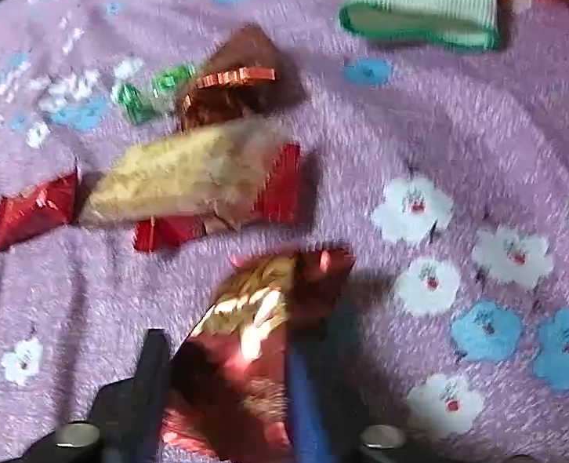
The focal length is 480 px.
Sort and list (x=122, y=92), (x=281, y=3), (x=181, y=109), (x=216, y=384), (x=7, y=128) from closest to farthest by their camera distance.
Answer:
(x=216, y=384) → (x=181, y=109) → (x=122, y=92) → (x=281, y=3) → (x=7, y=128)

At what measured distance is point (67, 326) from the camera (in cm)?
18.0

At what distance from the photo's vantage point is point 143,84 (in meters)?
0.249

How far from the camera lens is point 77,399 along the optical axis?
158mm

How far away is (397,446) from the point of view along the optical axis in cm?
7.6

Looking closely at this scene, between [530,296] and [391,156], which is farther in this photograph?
[391,156]

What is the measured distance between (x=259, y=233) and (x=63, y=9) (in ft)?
1.272

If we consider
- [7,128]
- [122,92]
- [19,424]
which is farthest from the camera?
[7,128]

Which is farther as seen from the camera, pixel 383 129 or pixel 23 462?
pixel 383 129

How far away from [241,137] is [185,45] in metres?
0.128

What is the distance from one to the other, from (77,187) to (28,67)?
8.73 inches

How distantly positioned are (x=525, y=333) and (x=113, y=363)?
0.451ft

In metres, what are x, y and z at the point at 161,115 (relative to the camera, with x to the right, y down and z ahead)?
(-0.063, -0.060, 0.237)

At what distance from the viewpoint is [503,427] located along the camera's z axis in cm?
11.1

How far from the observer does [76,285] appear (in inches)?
7.52

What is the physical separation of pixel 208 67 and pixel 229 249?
0.264 ft

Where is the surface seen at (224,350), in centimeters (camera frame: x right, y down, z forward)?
(-1.4, 2.9, 11.6)

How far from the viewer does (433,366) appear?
0.128 metres

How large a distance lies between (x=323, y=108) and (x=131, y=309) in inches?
4.28

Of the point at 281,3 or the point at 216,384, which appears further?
the point at 281,3

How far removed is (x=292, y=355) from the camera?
0.108m

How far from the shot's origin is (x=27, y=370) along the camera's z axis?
0.173 metres

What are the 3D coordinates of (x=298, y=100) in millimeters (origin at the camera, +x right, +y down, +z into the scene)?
(6, -53, 191)
